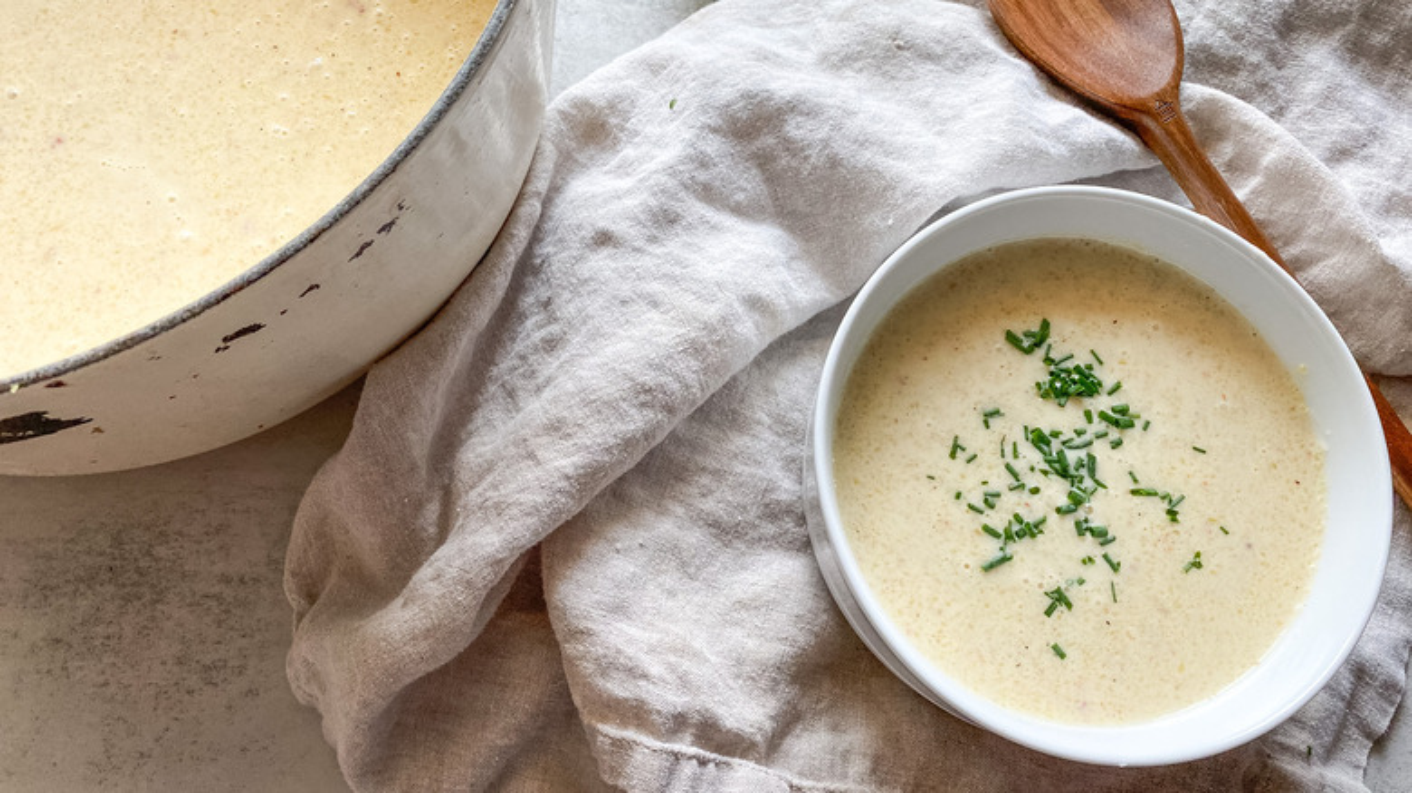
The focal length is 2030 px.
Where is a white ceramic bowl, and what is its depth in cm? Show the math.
Position in the image: (1327, 415)
Edges: (947, 219), (1311, 692)
Apparent size = √((1311 - 947)² + (692 - 219)²) = 597 px
Actual size ≈ 15.4 cm
Depth = focal length · actual size / apparent size = 2030 · 15.4 / 597 = 52.4 cm
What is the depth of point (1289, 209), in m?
0.563
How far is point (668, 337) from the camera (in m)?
0.532
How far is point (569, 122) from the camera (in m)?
0.560
